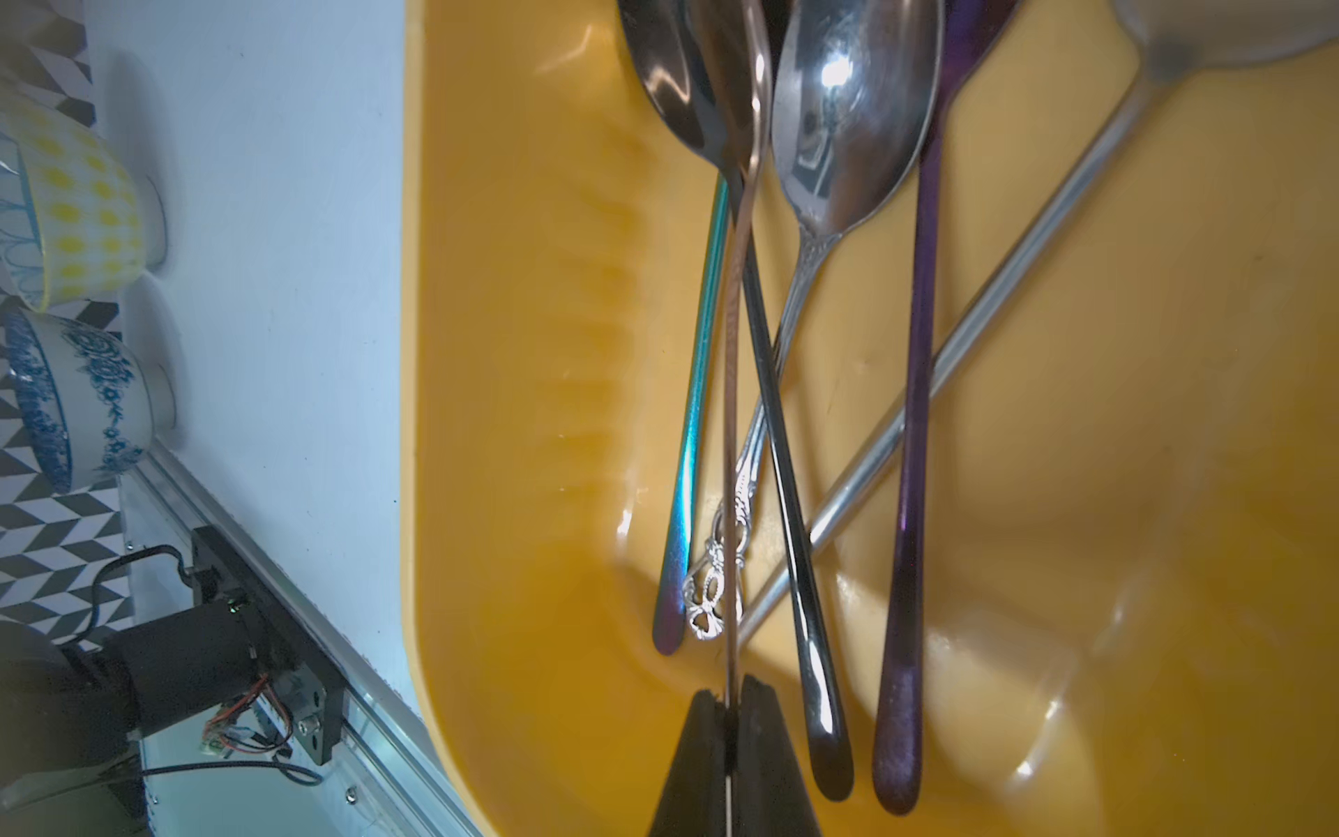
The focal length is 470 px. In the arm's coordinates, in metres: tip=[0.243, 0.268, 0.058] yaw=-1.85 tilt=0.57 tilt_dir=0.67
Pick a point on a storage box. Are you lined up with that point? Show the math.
Storage box: pixel (544, 363)
Going straight down, the gripper lands at: (784, 601)
Offset right in the picture ≈ -0.055 m
Offset up in the picture ≈ 0.063 m
Picture right, in the arm's axes = (cos(yaw), sin(yaw)) = (cos(-1.85), sin(-1.85)) = (-0.276, -0.961)
Picture up, in the arm's axes = (-sin(yaw), cos(yaw)) = (0.961, -0.276)
Move = offset right * picture right + offset up * picture up = -0.055 * (-0.276, -0.961) + 0.063 * (0.961, -0.276) = (0.076, 0.035) m
Target = tip + move = (0.243, 0.268) + (0.076, 0.035) = (0.319, 0.303) m
Distance to move = sqrt(0.076^2 + 0.035^2) = 0.084 m
Lined up (within 0.02 m)? 0.084 >= 0.02, so no
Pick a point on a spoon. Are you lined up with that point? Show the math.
Spoon: pixel (734, 363)
Going straight down, the gripper lands at: (784, 601)
Offset right in the picture ≈ -0.014 m
Offset up in the picture ≈ 0.064 m
Picture right, in the arm's axes = (cos(yaw), sin(yaw)) = (cos(-1.85), sin(-1.85)) = (-0.276, -0.961)
Picture up, in the arm's axes = (-sin(yaw), cos(yaw)) = (0.961, -0.276)
Move = offset right * picture right + offset up * picture up = -0.014 * (-0.276, -0.961) + 0.064 * (0.961, -0.276) = (0.065, -0.004) m
Target = tip + move = (0.243, 0.268) + (0.065, -0.004) = (0.308, 0.264) m
Distance to move = sqrt(0.065^2 + (-0.004)^2) = 0.065 m
Lined up (within 0.02 m)? 0.065 >= 0.02, so no
